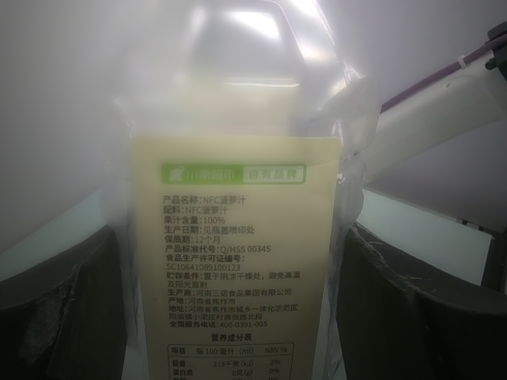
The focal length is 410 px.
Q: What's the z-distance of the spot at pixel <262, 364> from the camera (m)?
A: 0.129 meters
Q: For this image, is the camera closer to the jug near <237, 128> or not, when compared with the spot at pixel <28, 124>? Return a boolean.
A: true
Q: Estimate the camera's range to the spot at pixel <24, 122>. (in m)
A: 0.644 meters
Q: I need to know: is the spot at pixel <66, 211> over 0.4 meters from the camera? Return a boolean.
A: true
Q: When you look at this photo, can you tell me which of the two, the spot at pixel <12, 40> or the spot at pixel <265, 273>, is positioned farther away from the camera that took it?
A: the spot at pixel <12, 40>
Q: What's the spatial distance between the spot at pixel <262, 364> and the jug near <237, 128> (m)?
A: 0.075 meters
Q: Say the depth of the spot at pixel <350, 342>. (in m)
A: 0.128 meters
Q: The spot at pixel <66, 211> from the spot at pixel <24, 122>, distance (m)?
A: 0.207 meters
